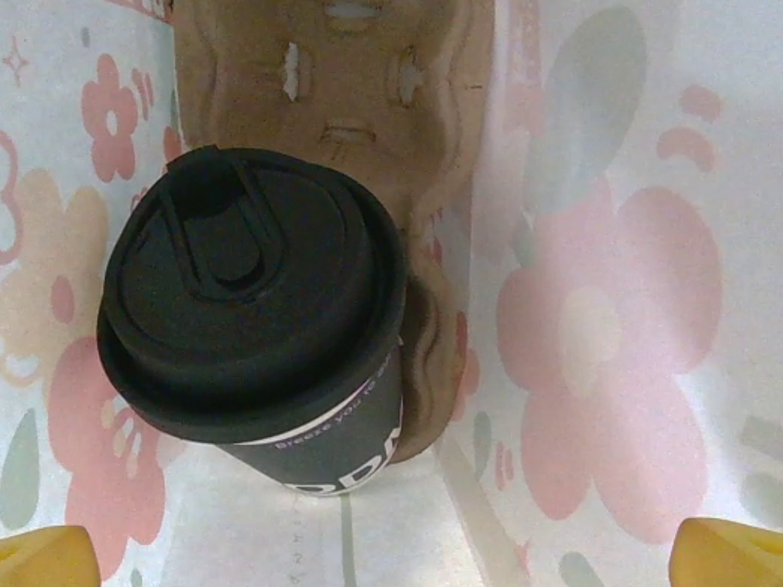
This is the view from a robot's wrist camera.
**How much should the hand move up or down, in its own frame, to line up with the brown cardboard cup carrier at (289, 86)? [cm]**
up by 6.0

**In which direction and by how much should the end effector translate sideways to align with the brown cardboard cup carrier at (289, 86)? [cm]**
left by 3.7

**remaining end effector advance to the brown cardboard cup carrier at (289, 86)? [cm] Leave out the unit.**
19.1

